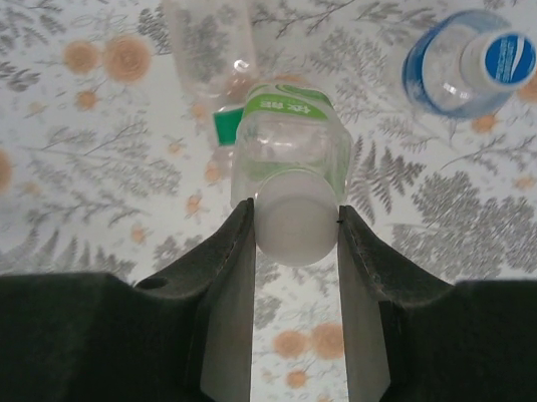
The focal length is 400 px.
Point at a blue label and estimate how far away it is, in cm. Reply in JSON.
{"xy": [416, 73], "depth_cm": 23.8}
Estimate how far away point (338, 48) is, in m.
0.343
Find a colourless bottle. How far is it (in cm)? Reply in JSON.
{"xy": [204, 13], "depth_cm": 34.2}
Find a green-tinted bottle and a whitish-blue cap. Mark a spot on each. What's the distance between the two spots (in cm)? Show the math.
Green-tinted bottle: pixel (288, 137), depth ≈ 17.2 cm
Whitish-blue cap: pixel (509, 58), depth ≈ 18.7 cm
Gap in the image plane ≈ 11.2 cm
Depth gap = 18.7 - 17.2 = 1.5 cm
Straight-line distance = sqrt(gap in the image plane^2 + depth gap^2) = sqrt(11.2^2 + 1.5^2) = 11.3 cm
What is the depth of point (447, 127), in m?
0.349
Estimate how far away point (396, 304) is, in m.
0.060
